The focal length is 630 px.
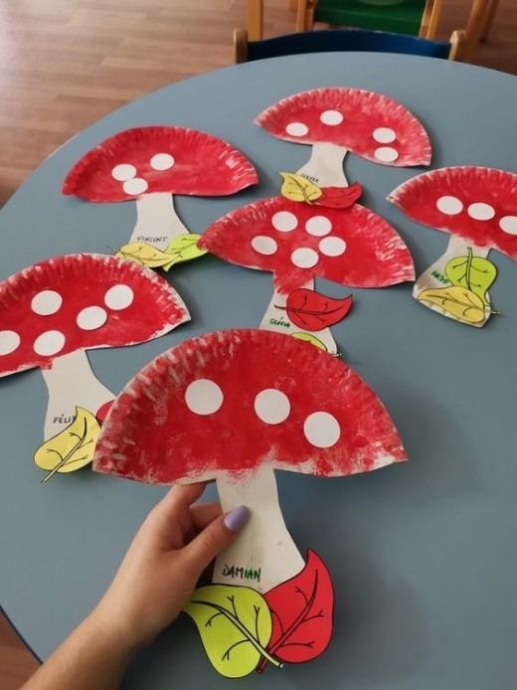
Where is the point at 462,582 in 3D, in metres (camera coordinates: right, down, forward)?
(0.19, 0.22, 0.57)

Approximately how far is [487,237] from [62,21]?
92.9 inches

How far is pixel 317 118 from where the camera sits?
101 centimetres

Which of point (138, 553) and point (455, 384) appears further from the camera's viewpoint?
point (455, 384)

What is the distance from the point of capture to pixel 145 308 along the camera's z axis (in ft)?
2.50

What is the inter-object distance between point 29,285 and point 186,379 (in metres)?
0.26

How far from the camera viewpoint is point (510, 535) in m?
0.60

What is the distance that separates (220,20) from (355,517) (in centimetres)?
245

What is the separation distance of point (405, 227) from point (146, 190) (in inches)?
14.6

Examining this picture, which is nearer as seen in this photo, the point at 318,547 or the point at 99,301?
the point at 318,547

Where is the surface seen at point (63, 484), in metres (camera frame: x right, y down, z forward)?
(-0.19, 0.14, 0.62)

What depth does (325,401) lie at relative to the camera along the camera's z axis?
2.21ft

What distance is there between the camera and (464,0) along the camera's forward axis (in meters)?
2.60

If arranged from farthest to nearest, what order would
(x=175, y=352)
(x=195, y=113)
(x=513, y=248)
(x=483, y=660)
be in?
(x=195, y=113), (x=513, y=248), (x=175, y=352), (x=483, y=660)

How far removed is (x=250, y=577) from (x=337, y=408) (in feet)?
0.66

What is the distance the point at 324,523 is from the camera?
60 cm

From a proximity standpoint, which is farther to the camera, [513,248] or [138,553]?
[513,248]

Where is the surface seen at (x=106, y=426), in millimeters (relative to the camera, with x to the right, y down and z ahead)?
(-151, 80, 621)

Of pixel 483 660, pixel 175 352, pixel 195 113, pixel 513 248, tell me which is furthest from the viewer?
pixel 195 113

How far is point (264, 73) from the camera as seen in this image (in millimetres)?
1103

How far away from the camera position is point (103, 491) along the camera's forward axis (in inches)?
24.4

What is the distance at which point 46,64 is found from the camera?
2.36 metres

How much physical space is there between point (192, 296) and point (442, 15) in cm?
230
